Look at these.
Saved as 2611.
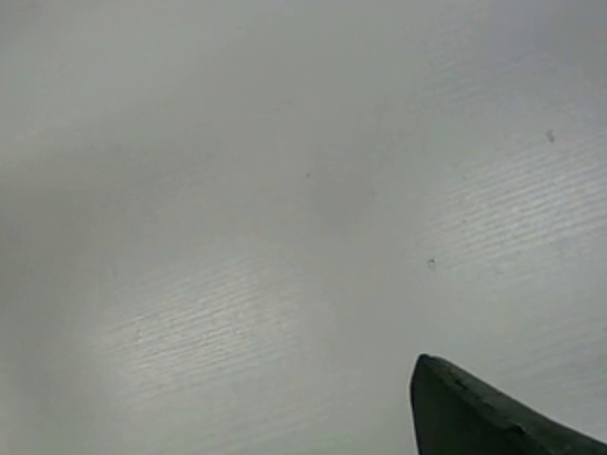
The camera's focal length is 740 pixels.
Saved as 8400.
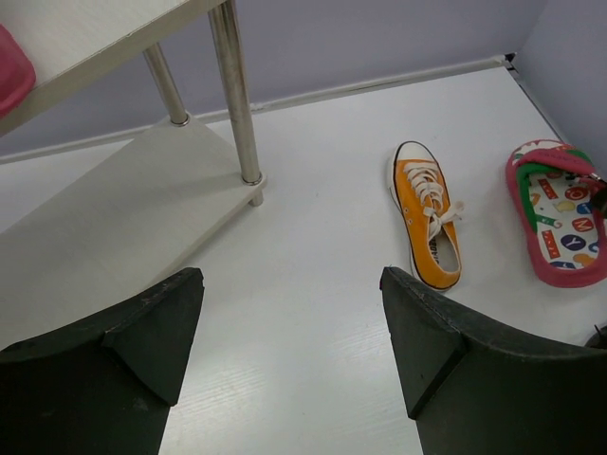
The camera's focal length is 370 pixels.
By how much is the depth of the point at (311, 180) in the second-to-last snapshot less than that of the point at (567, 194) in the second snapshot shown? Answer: 11.2 centimetres.
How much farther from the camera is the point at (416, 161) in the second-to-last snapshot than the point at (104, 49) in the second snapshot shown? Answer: 14.0 centimetres.
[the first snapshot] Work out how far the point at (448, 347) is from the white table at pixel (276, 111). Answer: 14.8 centimetres.
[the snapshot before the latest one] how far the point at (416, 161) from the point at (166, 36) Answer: 15.4 centimetres.
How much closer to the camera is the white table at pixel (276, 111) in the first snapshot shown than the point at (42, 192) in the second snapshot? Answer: 19.3 centimetres.
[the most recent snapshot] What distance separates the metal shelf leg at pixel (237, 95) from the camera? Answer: 38.1 centimetres.
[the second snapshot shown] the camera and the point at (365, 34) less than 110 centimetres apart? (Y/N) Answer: Y.
